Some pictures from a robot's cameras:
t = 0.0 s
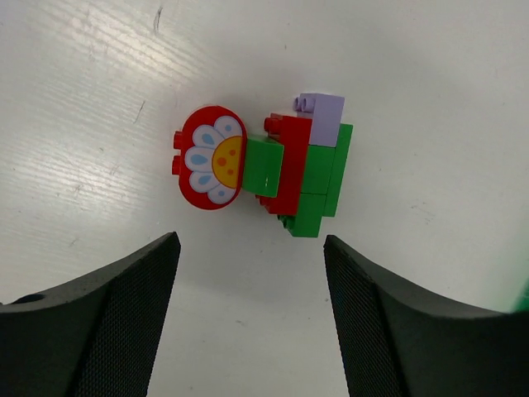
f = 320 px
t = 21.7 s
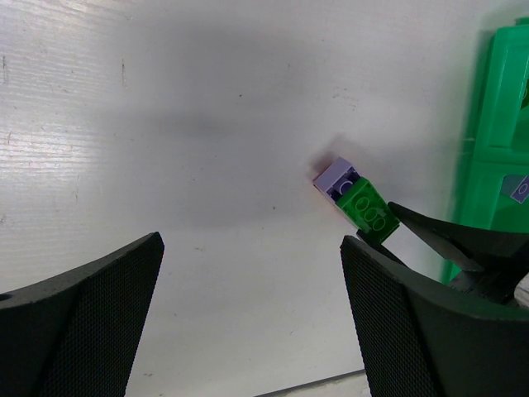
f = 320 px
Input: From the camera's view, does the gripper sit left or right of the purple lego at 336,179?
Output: Left
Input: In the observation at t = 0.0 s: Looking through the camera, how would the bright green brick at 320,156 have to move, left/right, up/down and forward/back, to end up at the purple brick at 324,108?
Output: Right: 0.1 cm, up: 2.9 cm, back: 0.9 cm
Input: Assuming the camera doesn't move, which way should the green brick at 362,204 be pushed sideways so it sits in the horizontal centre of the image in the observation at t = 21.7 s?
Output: Left
